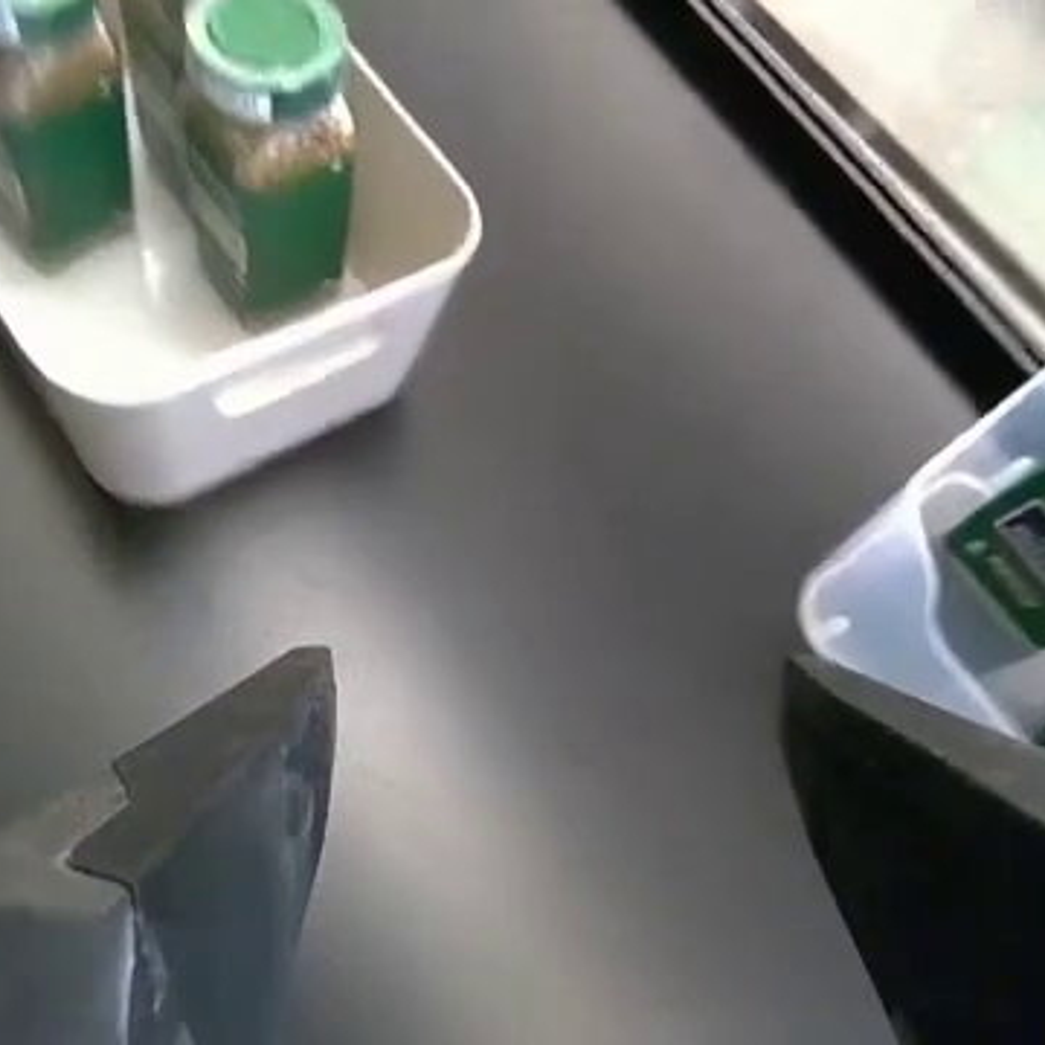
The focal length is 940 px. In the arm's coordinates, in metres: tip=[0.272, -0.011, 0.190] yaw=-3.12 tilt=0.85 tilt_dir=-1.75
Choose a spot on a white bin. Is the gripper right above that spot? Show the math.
White bin: pixel (184, 396)
Going straight down, the gripper lands at: (358, 876)
Offset right in the image ≈ -0.063 m
Offset up in the image ≈ 0.112 m
Image right, in the arm's axes = (cos(yaw), sin(yaw)) = (cos(-3.12), sin(-3.12)) = (-1.000, -0.022)
Image up, in the arm's axes = (-sin(yaw), cos(yaw)) = (0.022, -1.000)
Move = offset right · image right + offset up · image up = -0.063 · (-1.000, -0.022) + 0.112 · (0.022, -1.000) = (0.065, -0.111) m
New position = tip + move = (0.272, -0.011) + (0.065, -0.111) = (0.337, -0.122) m
Length of the move = √(0.065² + (-0.111)²) = 0.129 m
Lined up (within 0.02 m)? 0.129 ≥ 0.02, so no
